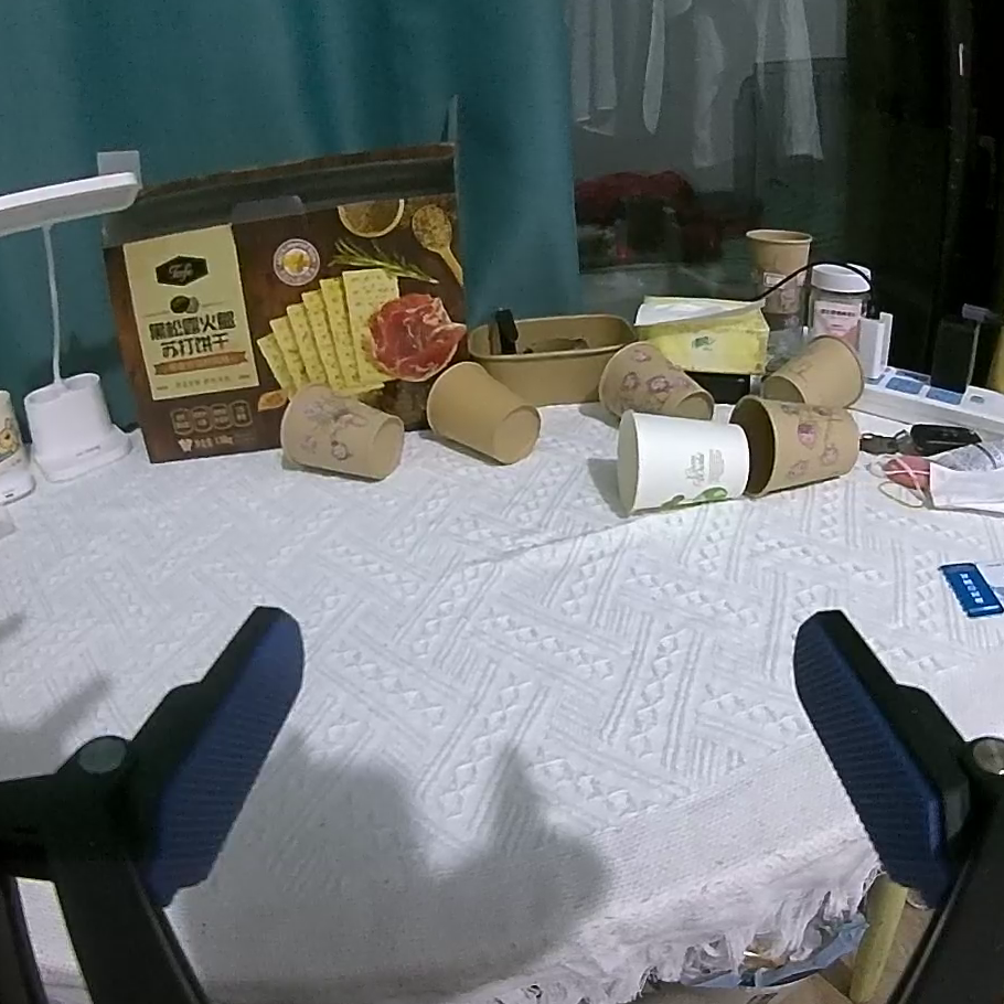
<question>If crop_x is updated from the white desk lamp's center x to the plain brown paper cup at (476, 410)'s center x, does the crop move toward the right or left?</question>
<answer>right</answer>
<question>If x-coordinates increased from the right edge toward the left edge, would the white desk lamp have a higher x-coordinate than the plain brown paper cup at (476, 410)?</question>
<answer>yes</answer>
